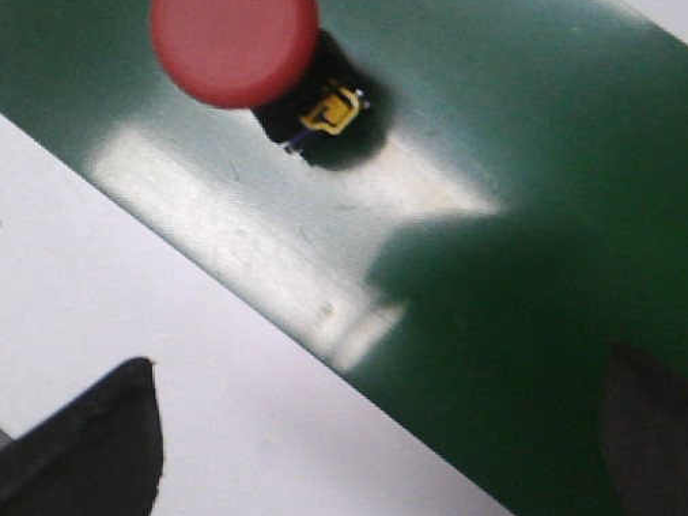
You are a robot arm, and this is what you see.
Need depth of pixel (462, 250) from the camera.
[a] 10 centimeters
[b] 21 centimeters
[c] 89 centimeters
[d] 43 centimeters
[b] 21 centimeters

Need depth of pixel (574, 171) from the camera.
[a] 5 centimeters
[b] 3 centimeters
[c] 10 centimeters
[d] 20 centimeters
[d] 20 centimeters

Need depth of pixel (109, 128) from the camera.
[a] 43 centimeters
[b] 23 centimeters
[b] 23 centimeters

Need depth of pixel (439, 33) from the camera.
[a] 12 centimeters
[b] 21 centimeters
[b] 21 centimeters

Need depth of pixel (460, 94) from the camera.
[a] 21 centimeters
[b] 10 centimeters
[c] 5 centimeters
[a] 21 centimeters

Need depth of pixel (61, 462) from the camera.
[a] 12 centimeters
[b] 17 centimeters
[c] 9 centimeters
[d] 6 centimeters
[c] 9 centimeters

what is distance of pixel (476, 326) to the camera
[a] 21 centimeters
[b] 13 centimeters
[a] 21 centimeters

